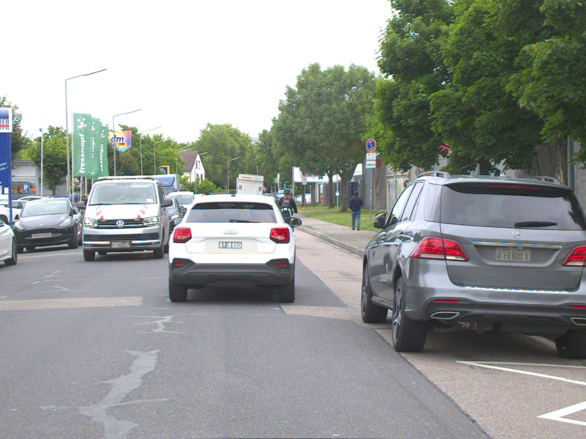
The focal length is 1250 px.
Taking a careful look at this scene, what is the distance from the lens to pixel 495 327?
1168cm

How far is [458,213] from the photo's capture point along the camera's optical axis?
11.4m

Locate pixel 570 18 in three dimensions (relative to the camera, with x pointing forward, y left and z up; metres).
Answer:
(23.56, -5.19, 3.75)

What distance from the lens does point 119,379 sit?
10.3 meters

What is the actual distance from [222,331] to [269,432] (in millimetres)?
5847

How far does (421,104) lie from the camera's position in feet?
137

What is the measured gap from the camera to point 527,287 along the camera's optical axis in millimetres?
11437

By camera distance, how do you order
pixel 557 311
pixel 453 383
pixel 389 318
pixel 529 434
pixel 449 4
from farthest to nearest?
pixel 449 4, pixel 389 318, pixel 557 311, pixel 453 383, pixel 529 434

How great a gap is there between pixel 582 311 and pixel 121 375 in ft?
13.3

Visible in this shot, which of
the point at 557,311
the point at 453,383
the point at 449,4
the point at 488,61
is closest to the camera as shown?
the point at 453,383

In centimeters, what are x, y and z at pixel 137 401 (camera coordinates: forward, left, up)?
(915, 113, -132)

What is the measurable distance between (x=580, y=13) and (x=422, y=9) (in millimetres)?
20473

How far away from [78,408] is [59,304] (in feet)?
29.3

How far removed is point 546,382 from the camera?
10.7 meters

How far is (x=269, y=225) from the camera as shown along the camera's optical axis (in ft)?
55.0

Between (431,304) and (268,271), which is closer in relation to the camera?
(431,304)

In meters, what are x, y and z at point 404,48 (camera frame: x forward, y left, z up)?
(42.27, -3.75, 5.71)

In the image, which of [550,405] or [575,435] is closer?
[575,435]

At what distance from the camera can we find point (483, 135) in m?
34.5

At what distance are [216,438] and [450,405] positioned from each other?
221cm

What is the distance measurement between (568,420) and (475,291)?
8.51ft

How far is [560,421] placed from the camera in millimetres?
8839

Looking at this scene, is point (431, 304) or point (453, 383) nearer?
point (453, 383)
